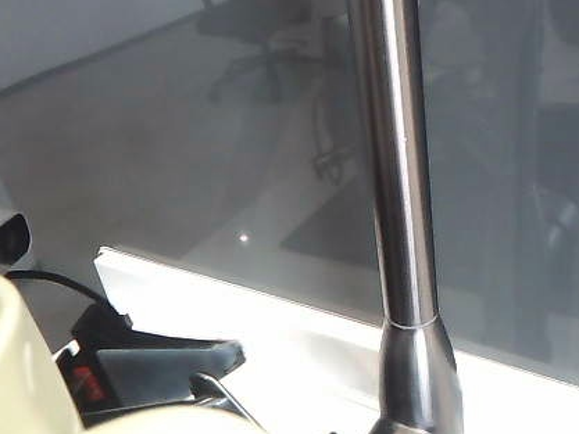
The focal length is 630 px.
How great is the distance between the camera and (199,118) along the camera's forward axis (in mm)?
404

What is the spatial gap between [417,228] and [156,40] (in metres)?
0.221

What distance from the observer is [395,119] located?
22.8cm

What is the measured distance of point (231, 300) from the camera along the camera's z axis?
1.579 ft

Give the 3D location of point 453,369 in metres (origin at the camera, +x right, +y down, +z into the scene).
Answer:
(0.077, 0.072, 0.292)

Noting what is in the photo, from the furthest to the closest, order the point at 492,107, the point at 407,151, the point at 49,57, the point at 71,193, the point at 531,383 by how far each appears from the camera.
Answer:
1. the point at 71,193
2. the point at 49,57
3. the point at 531,383
4. the point at 492,107
5. the point at 407,151

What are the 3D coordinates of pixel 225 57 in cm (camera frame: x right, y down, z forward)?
(-3.6, -9.1, 36.6)

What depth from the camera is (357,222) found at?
369 mm

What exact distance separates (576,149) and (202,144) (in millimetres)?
234

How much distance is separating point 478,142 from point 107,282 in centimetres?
38.8

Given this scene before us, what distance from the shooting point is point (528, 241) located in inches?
12.14

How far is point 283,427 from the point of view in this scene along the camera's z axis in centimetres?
42.5

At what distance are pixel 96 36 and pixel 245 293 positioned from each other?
0.204 metres

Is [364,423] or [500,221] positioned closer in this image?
[500,221]

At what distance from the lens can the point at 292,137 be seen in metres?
0.367

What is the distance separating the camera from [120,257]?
21.75 inches

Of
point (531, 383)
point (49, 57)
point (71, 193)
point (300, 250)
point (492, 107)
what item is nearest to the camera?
point (492, 107)

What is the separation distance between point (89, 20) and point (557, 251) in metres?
0.316

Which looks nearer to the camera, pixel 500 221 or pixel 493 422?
pixel 500 221

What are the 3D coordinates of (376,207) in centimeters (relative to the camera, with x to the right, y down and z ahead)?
(3.5, -0.4, 25.2)

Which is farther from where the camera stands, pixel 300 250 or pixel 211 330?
pixel 211 330

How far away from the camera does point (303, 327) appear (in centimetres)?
44.2

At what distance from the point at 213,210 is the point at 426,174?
0.224m
